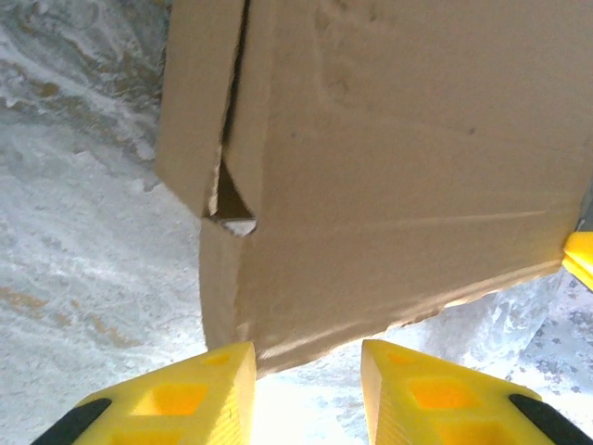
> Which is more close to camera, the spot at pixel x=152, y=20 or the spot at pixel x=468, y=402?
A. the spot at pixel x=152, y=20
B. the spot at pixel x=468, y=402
B
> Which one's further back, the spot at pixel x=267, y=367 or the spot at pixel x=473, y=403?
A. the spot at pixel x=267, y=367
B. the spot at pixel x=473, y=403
A
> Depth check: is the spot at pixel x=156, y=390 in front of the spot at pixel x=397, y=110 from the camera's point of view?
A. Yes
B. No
A
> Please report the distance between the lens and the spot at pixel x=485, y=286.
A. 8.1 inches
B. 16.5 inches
A
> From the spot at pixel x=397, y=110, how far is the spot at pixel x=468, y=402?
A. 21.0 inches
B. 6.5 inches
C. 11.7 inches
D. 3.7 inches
D
